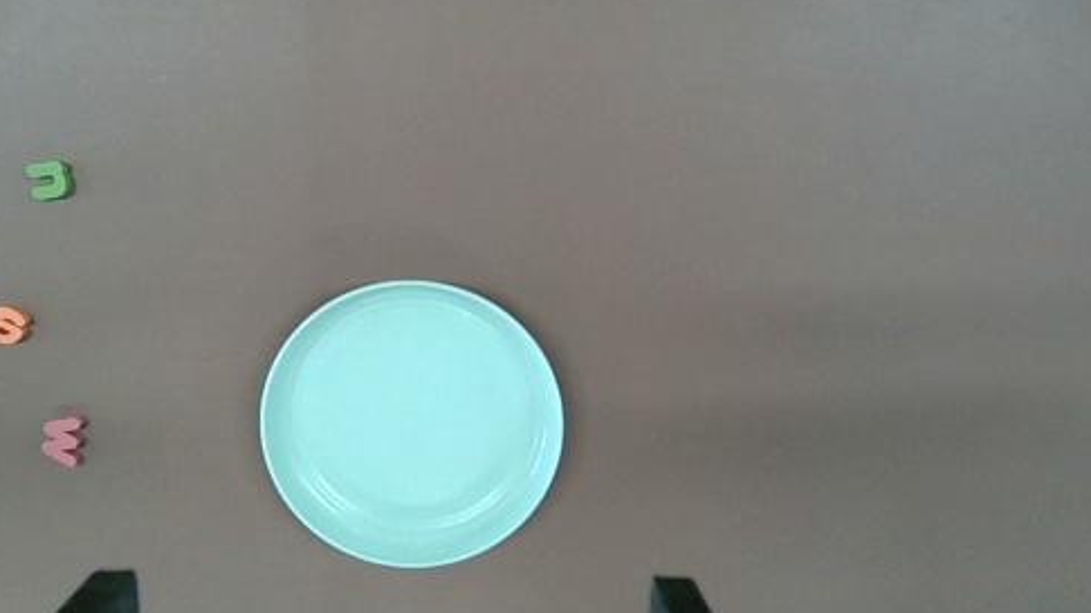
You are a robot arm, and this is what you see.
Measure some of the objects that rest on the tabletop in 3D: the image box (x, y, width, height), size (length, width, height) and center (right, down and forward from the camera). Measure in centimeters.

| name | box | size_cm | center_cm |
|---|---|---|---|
| turquoise plate | [260, 281, 303, 287] | [19.3, 19.1, 2.0] | [-8.9, 8.0, 58.0] |

